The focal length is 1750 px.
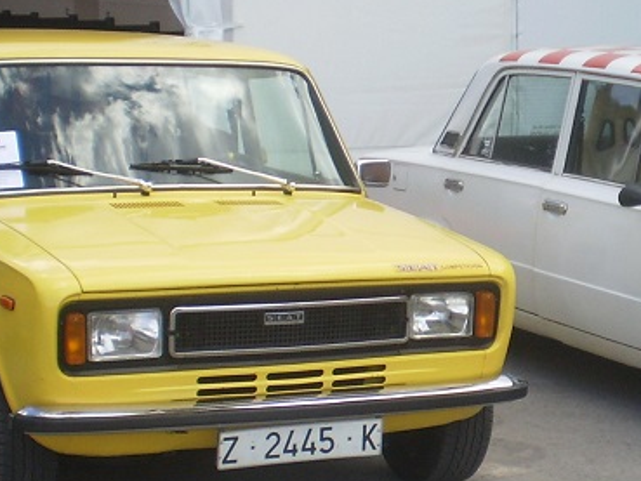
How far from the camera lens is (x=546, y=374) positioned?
8089 mm

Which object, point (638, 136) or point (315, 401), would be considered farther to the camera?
point (638, 136)

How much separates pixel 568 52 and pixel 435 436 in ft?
8.94

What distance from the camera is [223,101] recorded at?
6538 millimetres

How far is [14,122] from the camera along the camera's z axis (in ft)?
20.5

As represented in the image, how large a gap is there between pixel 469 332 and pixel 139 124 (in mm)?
1541

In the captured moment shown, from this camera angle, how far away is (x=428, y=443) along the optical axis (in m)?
6.02

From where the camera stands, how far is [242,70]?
668 cm

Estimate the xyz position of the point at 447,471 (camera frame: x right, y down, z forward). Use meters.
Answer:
(0.43, 0.79, 5.99)

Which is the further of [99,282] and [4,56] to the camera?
[4,56]

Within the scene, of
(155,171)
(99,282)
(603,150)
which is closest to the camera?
(99,282)

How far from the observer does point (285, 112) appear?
666 centimetres

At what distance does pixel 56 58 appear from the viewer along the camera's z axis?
6441 mm

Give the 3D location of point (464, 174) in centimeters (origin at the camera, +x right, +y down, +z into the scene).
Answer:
(68, -31, 830)

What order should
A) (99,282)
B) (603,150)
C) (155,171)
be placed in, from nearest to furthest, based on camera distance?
1. (99,282)
2. (155,171)
3. (603,150)

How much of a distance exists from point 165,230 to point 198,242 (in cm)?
19

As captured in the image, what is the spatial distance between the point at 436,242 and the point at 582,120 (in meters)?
2.17

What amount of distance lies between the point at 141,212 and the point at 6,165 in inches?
22.0

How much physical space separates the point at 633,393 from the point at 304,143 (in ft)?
6.79

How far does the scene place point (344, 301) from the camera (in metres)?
5.34

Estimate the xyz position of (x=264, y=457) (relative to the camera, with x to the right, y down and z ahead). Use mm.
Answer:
(-166, 654, 5315)

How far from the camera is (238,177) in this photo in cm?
632

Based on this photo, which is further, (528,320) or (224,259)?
(528,320)
